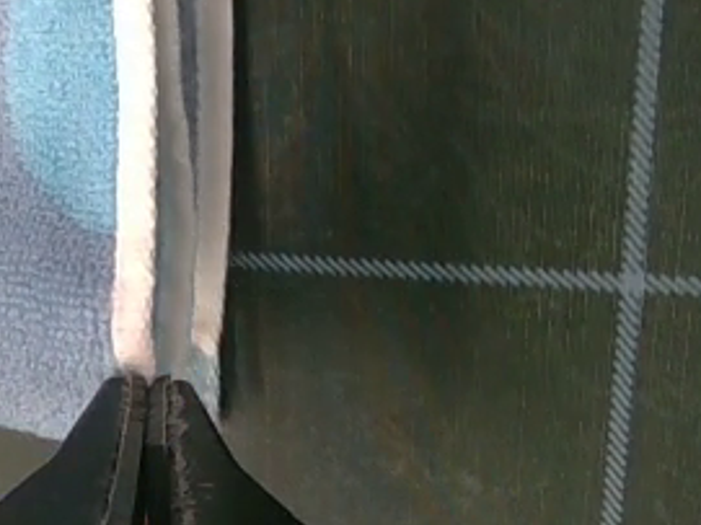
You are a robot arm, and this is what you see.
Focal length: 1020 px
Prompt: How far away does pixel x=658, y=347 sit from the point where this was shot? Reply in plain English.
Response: Looks like 0.170 metres.

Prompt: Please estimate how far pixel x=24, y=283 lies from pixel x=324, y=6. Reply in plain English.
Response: 0.067 metres or so.

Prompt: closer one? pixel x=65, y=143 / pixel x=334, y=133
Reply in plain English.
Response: Closer: pixel x=65, y=143

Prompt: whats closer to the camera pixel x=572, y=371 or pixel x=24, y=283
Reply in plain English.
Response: pixel x=24, y=283

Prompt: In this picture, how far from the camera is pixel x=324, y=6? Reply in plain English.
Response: Maybe 0.169 metres.

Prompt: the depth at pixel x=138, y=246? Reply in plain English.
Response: It's roughly 0.145 metres from the lens.

